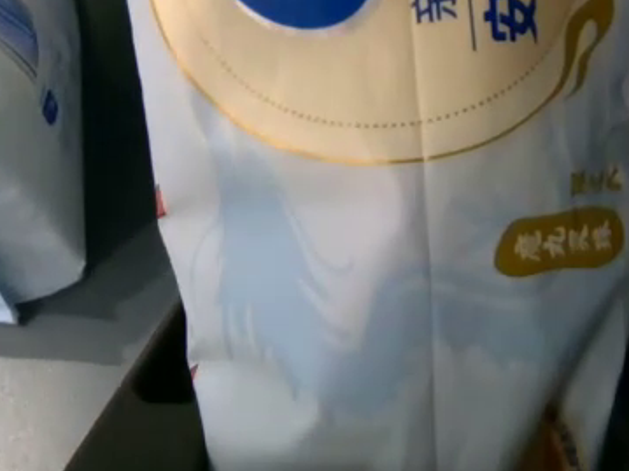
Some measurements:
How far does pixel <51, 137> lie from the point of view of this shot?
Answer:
It's 17.7 cm away.
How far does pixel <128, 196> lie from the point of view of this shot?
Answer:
It's 22.6 cm away.
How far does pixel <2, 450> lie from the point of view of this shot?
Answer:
It's 19.1 cm away.
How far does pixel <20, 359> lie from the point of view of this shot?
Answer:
It's 20.3 cm away.
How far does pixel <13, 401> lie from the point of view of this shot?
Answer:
It's 19.7 cm away.
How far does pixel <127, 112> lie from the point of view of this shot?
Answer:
It's 23.8 cm away.
